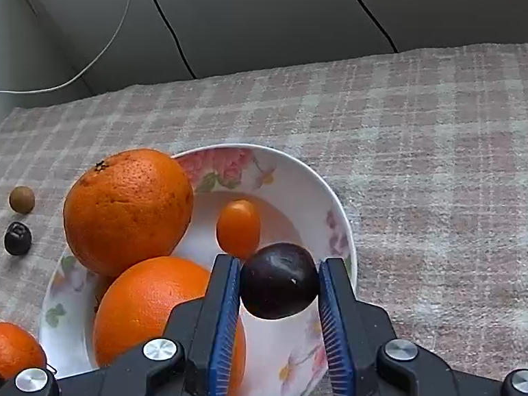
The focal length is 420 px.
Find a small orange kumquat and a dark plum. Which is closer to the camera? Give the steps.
Small orange kumquat: at (237, 225), depth ≈ 21.2 cm
Dark plum: at (279, 279), depth ≈ 11.4 cm
Comparison: 11.4 < 21.2
Closer to the camera: dark plum
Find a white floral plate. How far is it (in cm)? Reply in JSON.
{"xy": [327, 201], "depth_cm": 19.3}
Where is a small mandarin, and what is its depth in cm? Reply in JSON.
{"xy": [4, 349], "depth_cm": 13.6}
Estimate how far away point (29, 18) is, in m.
0.55
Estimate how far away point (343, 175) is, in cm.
24.1
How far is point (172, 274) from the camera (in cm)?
16.0
